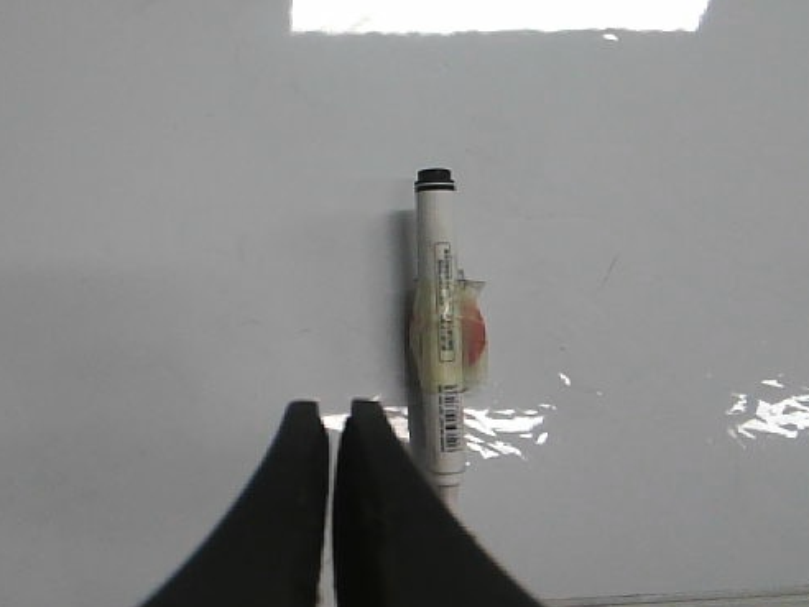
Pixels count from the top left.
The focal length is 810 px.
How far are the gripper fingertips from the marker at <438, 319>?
0.191 meters.
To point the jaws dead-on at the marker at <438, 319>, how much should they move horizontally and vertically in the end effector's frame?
Right 0.041 meters / down 0.066 meters.
